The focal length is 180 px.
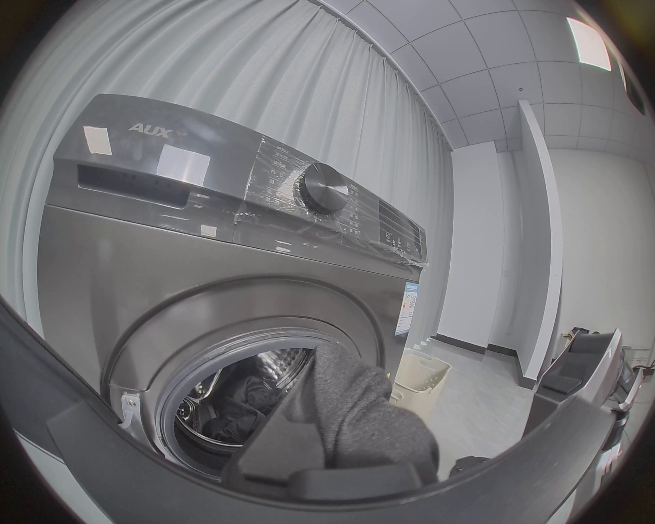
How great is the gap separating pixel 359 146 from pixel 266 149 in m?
1.00

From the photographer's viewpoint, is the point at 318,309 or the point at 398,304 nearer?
the point at 318,309

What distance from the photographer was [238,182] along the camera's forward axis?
0.459ft

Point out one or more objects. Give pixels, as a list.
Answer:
- cloth (361,409)

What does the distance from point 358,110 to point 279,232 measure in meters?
1.24

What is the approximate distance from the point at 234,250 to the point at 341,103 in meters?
1.18

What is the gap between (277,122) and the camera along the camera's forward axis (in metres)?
0.64

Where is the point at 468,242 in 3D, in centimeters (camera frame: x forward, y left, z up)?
(194.0, -187.3, 24.8)

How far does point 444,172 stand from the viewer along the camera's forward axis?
1.87 m

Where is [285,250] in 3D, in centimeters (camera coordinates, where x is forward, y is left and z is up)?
(17.7, 4.2, 1.1)

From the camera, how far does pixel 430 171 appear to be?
1.58 meters

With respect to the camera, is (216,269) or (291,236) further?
(291,236)

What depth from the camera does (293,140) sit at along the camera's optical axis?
2.278 feet

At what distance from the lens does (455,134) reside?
1.87 metres

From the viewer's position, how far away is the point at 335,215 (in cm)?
20.5

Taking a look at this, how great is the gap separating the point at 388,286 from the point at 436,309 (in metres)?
2.15

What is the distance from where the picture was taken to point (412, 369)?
809mm

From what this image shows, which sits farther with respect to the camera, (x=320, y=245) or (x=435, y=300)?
(x=435, y=300)
